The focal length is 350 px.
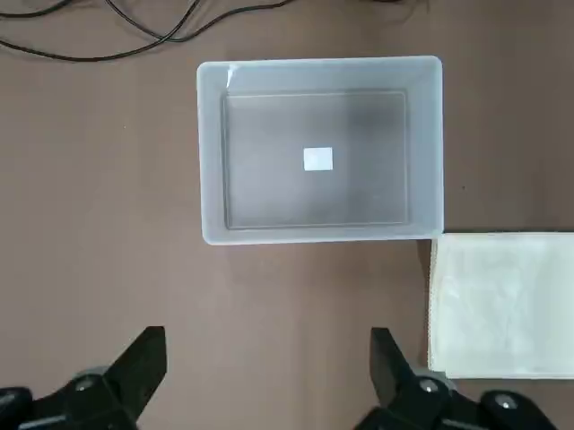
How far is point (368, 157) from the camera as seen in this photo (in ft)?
1.84

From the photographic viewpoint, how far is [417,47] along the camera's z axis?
55.1cm

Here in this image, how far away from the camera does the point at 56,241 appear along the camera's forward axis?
1.855 feet

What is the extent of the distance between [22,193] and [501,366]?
83.4 centimetres

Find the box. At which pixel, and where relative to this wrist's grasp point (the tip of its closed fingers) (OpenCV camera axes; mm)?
(318, 197), offset (57, -87, 409)

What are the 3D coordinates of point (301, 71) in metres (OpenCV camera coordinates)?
(0.018, -0.207, 0.482)

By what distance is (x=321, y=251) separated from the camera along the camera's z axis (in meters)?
0.57

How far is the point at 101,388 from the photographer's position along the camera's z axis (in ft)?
0.31

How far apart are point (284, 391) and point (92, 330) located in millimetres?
334

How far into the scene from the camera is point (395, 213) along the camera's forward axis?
567mm

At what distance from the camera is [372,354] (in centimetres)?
13.1

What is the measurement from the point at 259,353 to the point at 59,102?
1.711 feet

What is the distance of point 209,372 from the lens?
0.58 metres

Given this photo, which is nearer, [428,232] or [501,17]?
[428,232]

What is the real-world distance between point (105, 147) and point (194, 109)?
0.16 m

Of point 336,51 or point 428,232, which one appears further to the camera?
point 336,51

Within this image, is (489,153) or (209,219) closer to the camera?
(209,219)

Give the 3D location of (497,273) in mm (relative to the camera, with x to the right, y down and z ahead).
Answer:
(339, 87, 561)
